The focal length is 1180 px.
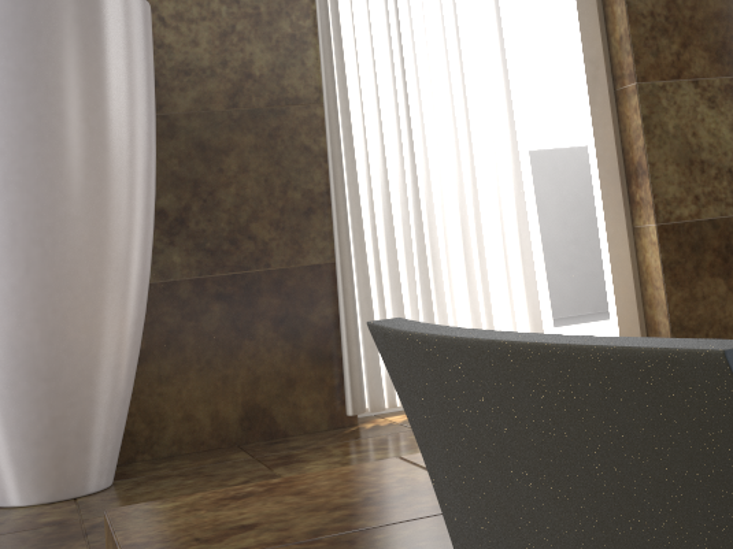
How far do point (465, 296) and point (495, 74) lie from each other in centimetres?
52

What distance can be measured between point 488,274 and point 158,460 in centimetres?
82

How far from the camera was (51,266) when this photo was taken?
214 cm

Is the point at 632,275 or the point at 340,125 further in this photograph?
the point at 632,275

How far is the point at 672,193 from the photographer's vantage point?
2.93 metres

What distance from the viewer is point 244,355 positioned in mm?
2649

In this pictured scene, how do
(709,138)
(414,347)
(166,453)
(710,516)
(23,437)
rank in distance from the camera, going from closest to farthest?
(710,516), (414,347), (23,437), (166,453), (709,138)

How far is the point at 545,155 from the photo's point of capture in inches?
222

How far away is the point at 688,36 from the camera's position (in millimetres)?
2957

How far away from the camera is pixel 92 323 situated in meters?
2.19

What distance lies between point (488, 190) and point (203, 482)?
97 centimetres

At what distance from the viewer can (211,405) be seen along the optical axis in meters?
2.63

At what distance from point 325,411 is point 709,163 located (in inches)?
44.9

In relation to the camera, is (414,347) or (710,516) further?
(414,347)

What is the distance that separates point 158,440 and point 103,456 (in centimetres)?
33

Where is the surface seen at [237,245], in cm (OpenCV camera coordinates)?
(-28, -7, 264)

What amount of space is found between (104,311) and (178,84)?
0.63 m

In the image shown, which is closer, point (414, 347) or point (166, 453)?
point (414, 347)

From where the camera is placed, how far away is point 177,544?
46.0 inches

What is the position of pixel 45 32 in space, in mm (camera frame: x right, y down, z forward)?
(-567, -428, 2106)

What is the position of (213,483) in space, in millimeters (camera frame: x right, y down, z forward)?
(-263, 354, 2213)

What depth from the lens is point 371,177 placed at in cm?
272

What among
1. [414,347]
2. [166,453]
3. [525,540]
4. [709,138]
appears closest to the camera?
[525,540]
